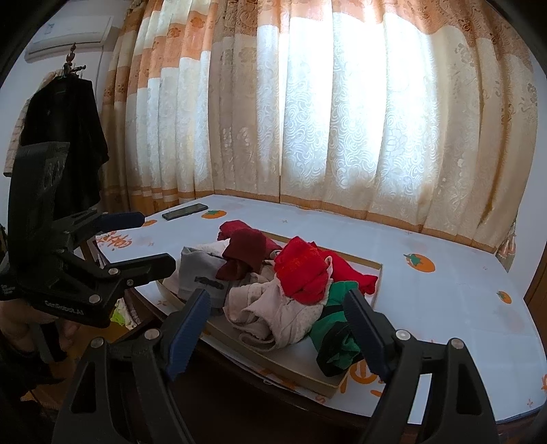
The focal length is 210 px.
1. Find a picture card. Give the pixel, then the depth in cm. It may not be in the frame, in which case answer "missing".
missing
2. Along the viewing direction, how far away is the dark phone? No need to be exact. It may not be in the frame, in which case answer "missing".
Approx. 69 centimetres.
